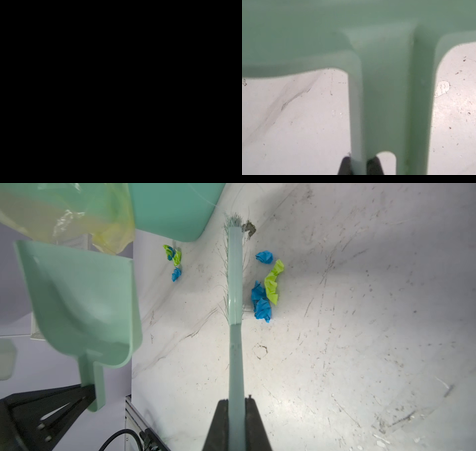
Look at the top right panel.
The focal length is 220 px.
Q: How far back from the point at <405, 165> is the point at <445, 155> along the optical axis (centimetres)? Reply in plain English.
A: by 16.3 cm
Q: Tell me the distance from the viewpoint to the point at <337, 136>. In centimetres, please. Reply in plain English.
A: Looks like 28.4 cm.
Q: If I'm looking through this camera, how far away is the point at <333, 95> (centimetres)? Reply in plain English.
A: It's roughly 26.7 cm from the lens.
Q: From where the camera stands, is the point at <425, 132> or the point at <462, 87> closer? Reply in plain English.
A: It looks like the point at <425, 132> is nearer.
Q: At what distance from the camera does the point at <426, 78> appear (centimetres)? Reply in plain English.
A: 7.3 cm or so.
Q: How far is the point at <425, 132> to the point at <333, 95> (centimetres)? Reply in plain English.
A: 19.2 cm
Q: Estimate the distance that separates the point at <426, 78> and the point at <462, 87>. In centimetres, please. Reply in plain English.
A: Best guess: 17.6 cm.
